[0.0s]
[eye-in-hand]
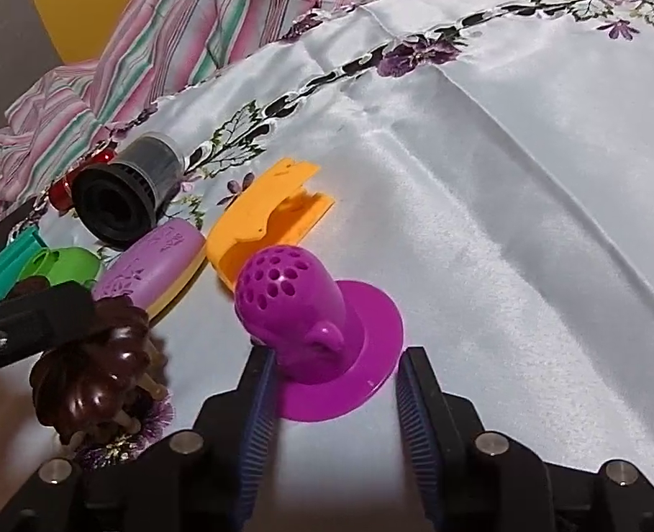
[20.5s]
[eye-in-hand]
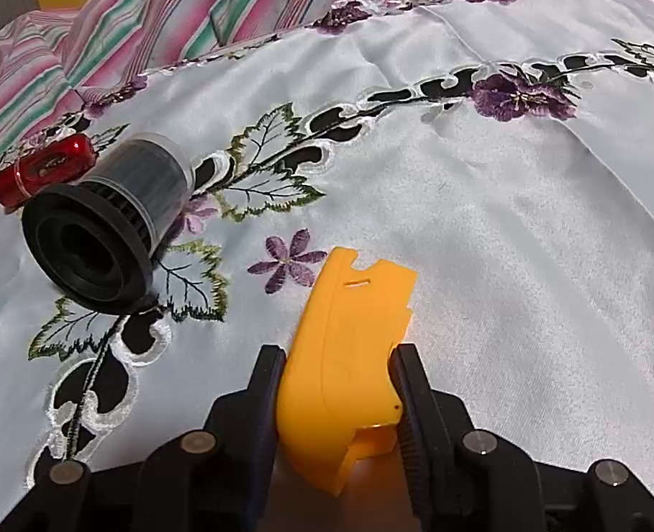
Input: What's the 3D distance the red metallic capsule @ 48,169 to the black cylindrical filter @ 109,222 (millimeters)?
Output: 143
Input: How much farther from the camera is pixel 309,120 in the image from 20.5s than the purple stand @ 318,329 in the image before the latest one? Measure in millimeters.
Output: 101
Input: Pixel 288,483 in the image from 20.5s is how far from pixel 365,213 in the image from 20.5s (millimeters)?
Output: 103
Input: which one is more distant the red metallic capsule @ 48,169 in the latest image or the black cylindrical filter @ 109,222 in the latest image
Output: red metallic capsule
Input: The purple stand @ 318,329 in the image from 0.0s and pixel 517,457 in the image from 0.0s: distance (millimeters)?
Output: 67
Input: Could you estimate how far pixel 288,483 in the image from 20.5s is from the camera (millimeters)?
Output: 110
